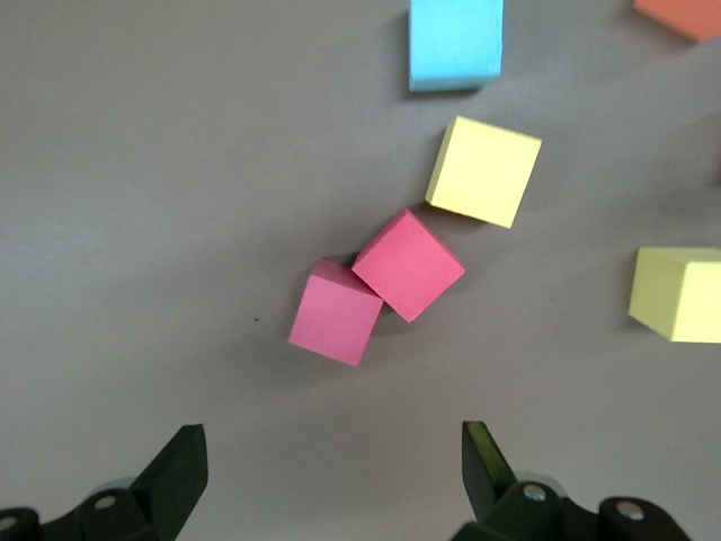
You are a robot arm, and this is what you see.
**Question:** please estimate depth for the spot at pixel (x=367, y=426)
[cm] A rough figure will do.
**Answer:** About 42 cm from the camera.

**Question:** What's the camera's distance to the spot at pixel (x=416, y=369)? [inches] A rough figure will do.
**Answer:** I'd say 16 in.

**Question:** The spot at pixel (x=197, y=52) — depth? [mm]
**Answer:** Around 345 mm.

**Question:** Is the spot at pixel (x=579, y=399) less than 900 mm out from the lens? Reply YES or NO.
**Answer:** YES

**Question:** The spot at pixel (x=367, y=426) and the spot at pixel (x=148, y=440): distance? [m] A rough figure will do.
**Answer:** ~0.22 m

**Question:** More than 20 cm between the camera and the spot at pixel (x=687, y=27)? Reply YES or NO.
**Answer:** YES

